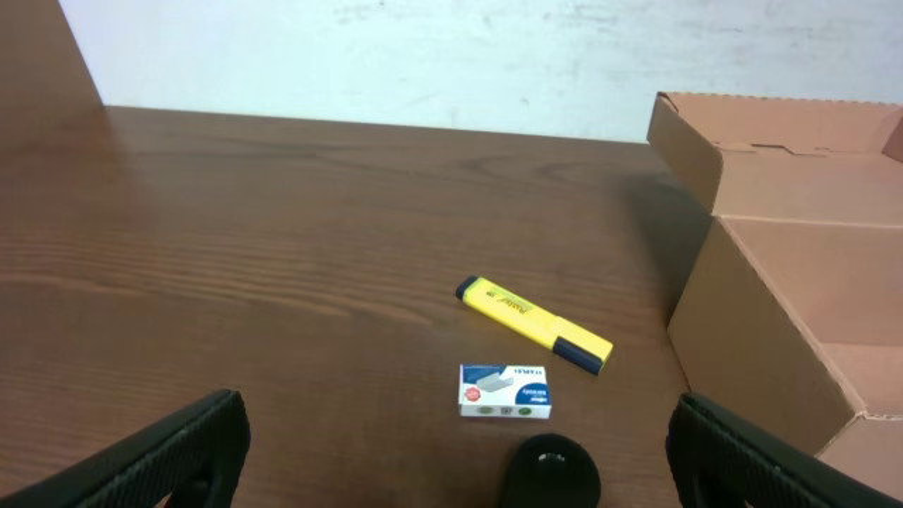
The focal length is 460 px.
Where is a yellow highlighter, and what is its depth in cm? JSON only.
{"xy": [559, 336], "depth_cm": 30.6}
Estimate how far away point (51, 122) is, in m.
0.574
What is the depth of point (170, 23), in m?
0.565
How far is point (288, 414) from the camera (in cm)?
26.9
